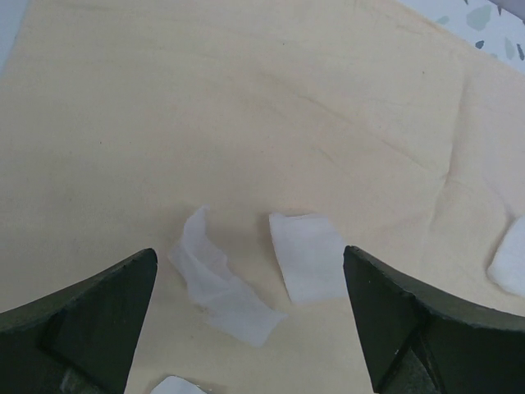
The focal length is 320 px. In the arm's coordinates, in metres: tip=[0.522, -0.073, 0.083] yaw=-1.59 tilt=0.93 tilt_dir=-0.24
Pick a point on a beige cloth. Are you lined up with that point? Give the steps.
Beige cloth: pixel (148, 111)
Where the gripper would land if lowered vertically: (226, 242)
Offset right in the image ≈ -0.050 m
Offset up in the image ≈ 0.081 m
Image right, in the arm's axes = (cos(yaw), sin(yaw)) = (cos(-1.59), sin(-1.59)) = (-0.019, -1.000)
Image up, in the arm's axes = (-sin(yaw), cos(yaw)) = (1.000, -0.019)
Move = offset right * image right + offset up * image up = -0.050 * (-0.019, -1.000) + 0.081 * (1.000, -0.019) = (0.082, 0.048) m
New position = tip + move = (0.522, -0.073) + (0.082, 0.048) = (0.604, -0.025) m
Distance to move = sqrt(0.082^2 + 0.048^2) = 0.095 m
Lined up (within 0.02 m)? 0.095 >= 0.02, so no
